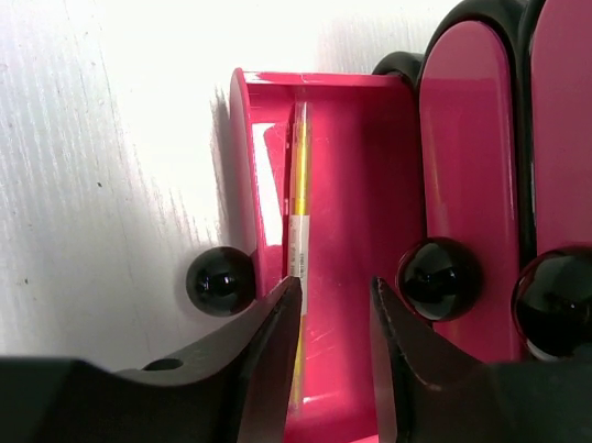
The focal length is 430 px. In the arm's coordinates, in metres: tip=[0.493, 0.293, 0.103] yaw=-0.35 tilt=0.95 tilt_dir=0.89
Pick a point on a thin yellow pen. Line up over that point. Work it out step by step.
Thin yellow pen: at (299, 216)
Going straight down, the gripper lands at: (282, 272)
Offset right in the picture ≈ 0.008 m
Offset up in the picture ≈ 0.027 m
Picture right, in the arm's axes = (cos(yaw), sin(yaw)) = (cos(-0.35), sin(-0.35)) = (0.939, -0.343)
Picture up, in the arm's axes = (-sin(yaw), cos(yaw)) = (0.343, 0.939)
Move = offset right * picture right + offset up * picture up = 0.008 * (0.939, -0.343) + 0.027 * (0.343, 0.939) = (0.017, 0.023) m
New position = tip + move = (0.493, 0.293) + (0.017, 0.023) = (0.510, 0.316) m
Length of the move = sqrt(0.017^2 + 0.023^2) = 0.029 m
Lined up already (within 0.02 m)? 0.029 >= 0.02, so no
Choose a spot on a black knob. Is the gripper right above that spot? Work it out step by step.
Black knob: at (221, 274)
Going straight down, the gripper lands at: (282, 272)
Offset right in the picture ≈ -0.032 m
Offset up in the picture ≈ 0.002 m
Picture right, in the arm's axes = (cos(yaw), sin(yaw)) = (cos(-0.35), sin(-0.35)) = (0.939, -0.343)
Picture up, in the arm's axes = (-sin(yaw), cos(yaw)) = (0.343, 0.939)
Move = offset right * picture right + offset up * picture up = -0.032 * (0.939, -0.343) + 0.002 * (0.343, 0.939) = (-0.029, 0.013) m
New position = tip + move = (0.493, 0.293) + (-0.029, 0.013) = (0.464, 0.306) m
Length of the move = sqrt((-0.029)^2 + 0.013^2) = 0.032 m
Lined up (within 0.02 m)? 0.032 >= 0.02, so no
